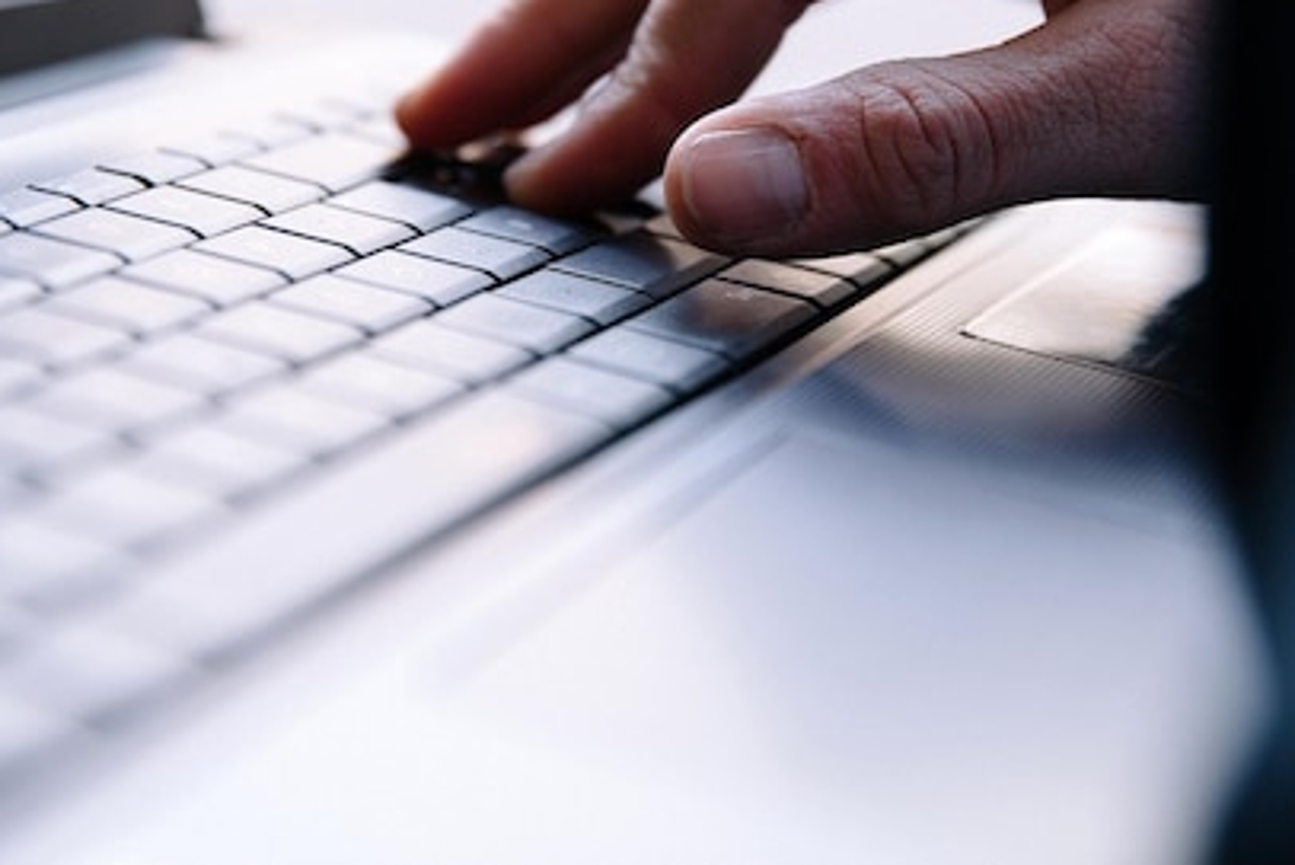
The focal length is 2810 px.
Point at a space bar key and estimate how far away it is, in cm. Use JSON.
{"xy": [352, 525], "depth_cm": 32.3}
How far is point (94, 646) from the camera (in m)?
0.298
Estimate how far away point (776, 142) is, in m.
0.403
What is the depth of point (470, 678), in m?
0.305
